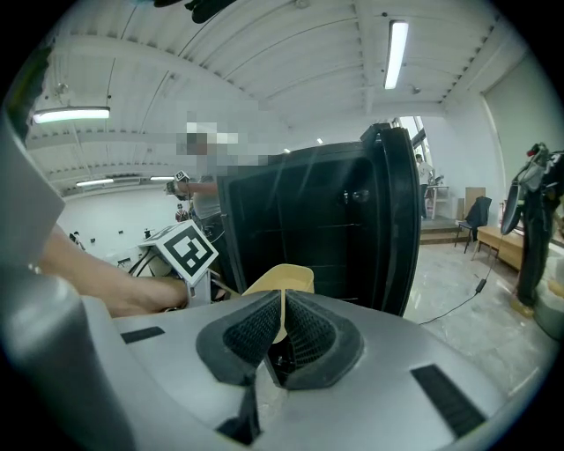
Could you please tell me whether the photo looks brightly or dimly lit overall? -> Fairly brightly lit
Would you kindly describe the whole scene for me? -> This is a wide, fisheye view of an indoor room with white walls and a ribbed white ceiling with strip lights. A grey gripper with dark ridged fingers is in the foreground, holding a yellowish item in front of a large black open bin-like object. A person with a blurred face stands behind it, and a chair and other equipment are off to the right.
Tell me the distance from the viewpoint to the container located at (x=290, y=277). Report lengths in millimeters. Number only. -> 315
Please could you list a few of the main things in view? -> Gripper, large black bin-like object, black-and-white square marker, person, chair, ceiling lights
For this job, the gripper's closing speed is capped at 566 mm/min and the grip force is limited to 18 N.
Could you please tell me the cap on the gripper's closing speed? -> The gripper's closing speed is capped at 566 mm/min.
